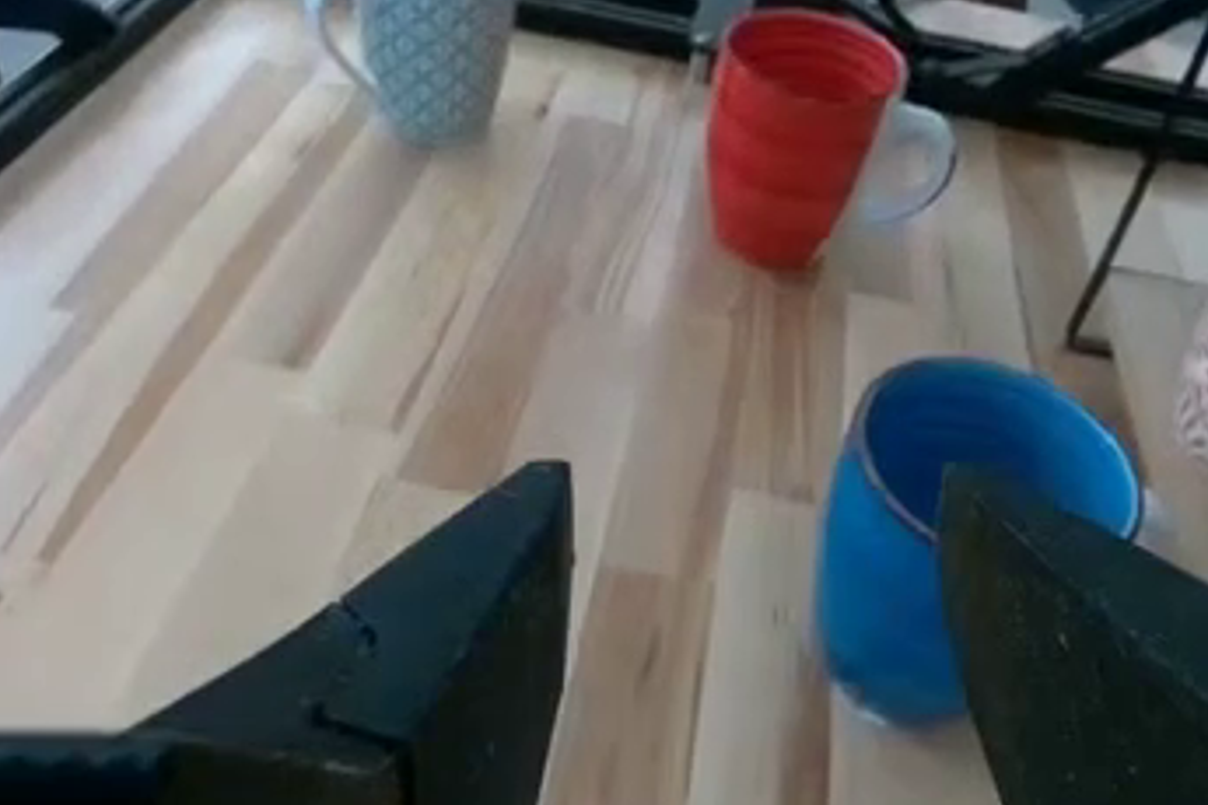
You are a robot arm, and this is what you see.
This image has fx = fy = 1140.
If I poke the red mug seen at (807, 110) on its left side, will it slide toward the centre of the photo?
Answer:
no
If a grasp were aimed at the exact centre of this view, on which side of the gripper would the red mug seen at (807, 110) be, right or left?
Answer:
right
